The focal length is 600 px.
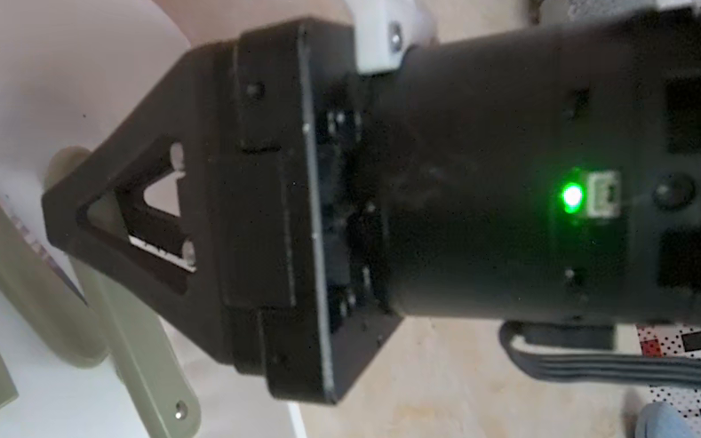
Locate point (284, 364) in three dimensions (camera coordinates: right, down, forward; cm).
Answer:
(-1.3, 2.6, 11.1)

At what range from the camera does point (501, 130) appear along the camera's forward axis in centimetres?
11.9

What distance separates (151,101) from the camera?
12.8 centimetres

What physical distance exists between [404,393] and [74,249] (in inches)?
11.05

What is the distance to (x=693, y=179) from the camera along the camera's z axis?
111 millimetres

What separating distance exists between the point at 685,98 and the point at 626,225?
20 millimetres

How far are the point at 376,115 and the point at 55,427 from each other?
0.590 feet

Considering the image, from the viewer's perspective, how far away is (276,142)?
0.345 feet

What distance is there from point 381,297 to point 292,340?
0.095 feet

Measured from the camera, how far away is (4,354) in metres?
0.209

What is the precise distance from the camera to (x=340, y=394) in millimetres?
114

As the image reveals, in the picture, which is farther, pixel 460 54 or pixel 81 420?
pixel 81 420

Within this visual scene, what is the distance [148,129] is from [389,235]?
57 mm

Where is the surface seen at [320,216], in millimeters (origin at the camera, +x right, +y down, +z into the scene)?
(-6, 0, 107)

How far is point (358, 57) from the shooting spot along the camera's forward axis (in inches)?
4.95

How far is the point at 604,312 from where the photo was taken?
0.120m

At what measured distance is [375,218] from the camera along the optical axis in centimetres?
12.5

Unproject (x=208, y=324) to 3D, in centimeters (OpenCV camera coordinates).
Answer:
(-3.1, 2.2, 12.5)
